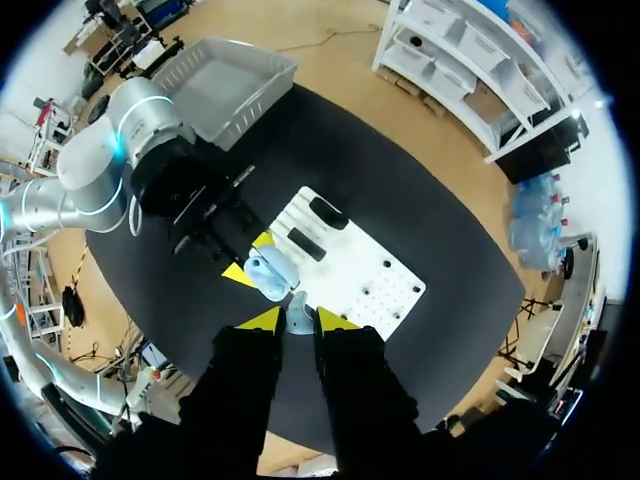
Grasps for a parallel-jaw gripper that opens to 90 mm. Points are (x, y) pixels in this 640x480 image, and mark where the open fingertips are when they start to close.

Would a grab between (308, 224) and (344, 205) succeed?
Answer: Yes

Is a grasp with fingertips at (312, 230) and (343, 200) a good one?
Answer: Yes

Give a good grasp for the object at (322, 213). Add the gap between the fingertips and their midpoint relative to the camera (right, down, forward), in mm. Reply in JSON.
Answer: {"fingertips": [[318, 227], [335, 204]], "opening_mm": 49, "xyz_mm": [33, -30, 350]}

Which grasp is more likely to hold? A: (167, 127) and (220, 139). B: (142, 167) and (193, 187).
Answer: B

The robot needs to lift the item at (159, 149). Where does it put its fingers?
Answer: [[227, 278], [259, 203]]

